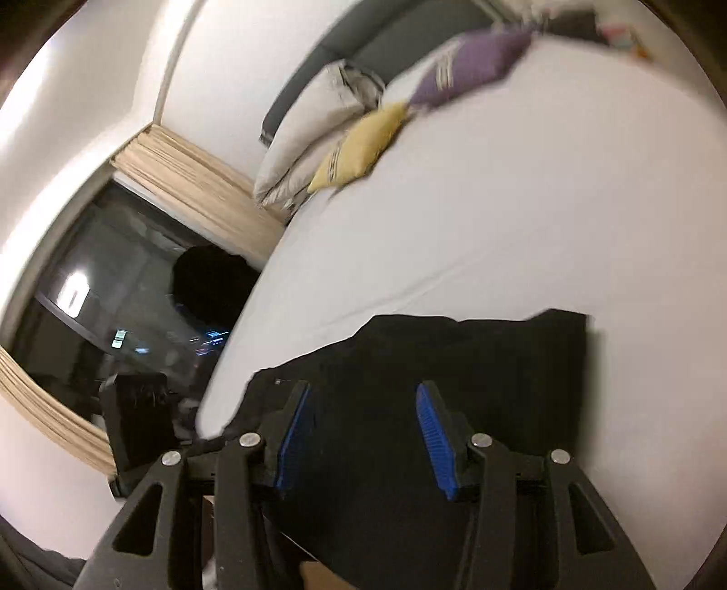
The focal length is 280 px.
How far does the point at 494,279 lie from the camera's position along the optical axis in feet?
0.72

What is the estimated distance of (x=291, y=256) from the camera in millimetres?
963

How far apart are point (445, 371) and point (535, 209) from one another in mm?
172

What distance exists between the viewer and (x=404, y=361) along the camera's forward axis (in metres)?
0.23

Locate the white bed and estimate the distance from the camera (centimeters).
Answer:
(523, 204), 22.9 centimeters

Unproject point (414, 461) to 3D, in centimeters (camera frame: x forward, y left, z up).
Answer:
(17.4, -3.5, -10.5)

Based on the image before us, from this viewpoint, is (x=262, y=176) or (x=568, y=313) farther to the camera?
(x=262, y=176)

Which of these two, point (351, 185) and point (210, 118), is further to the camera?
point (210, 118)

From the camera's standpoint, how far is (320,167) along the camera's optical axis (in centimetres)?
96.8

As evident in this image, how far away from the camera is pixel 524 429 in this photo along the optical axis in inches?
4.96

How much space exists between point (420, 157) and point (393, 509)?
596 mm

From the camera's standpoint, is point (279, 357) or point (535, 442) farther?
point (279, 357)

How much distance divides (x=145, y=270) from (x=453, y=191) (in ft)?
9.25

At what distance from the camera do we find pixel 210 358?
2296 millimetres

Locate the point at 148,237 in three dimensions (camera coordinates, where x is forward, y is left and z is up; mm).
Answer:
(2105, 2149, 753)

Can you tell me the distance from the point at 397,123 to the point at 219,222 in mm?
2032

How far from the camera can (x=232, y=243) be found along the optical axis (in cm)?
226.2

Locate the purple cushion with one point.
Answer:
(468,66)

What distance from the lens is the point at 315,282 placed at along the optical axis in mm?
583

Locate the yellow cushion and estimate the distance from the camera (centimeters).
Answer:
(359, 148), 76.8 centimeters
